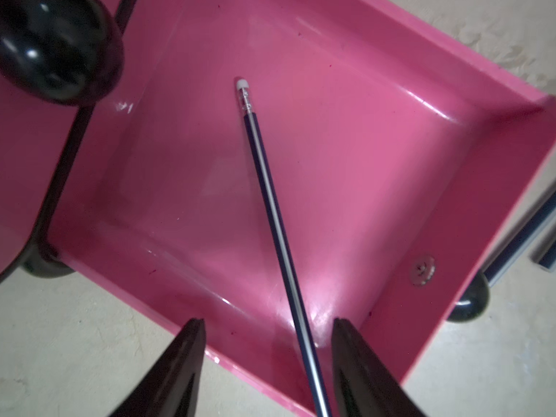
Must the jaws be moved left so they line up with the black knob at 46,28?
Yes.
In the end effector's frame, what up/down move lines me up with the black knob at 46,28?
9.5 cm up.
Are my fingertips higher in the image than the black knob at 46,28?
No.
